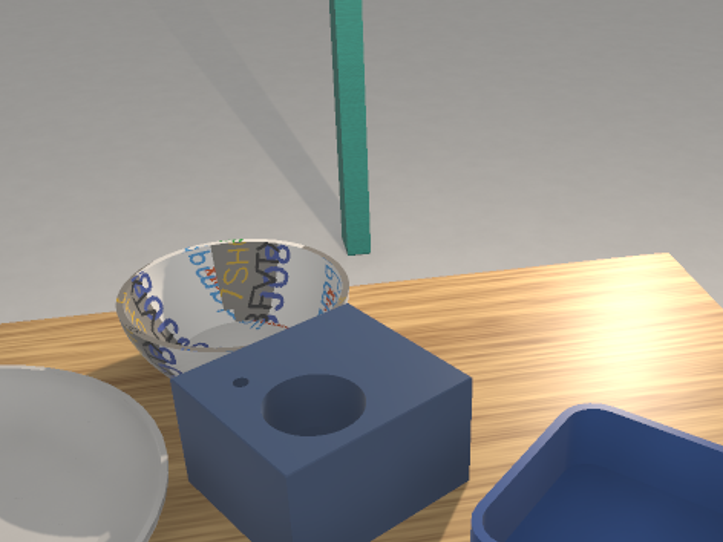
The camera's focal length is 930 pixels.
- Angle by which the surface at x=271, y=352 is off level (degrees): 0
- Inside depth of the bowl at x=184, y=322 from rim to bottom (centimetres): 3.8
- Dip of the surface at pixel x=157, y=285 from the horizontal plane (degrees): 72
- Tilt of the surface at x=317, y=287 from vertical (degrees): 24
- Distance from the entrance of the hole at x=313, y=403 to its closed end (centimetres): 2.7
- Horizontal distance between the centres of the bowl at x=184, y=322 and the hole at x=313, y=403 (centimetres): 12.2
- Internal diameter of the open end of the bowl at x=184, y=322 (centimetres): 10.6
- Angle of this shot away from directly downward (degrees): 62
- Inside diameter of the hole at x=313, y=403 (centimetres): 4.1
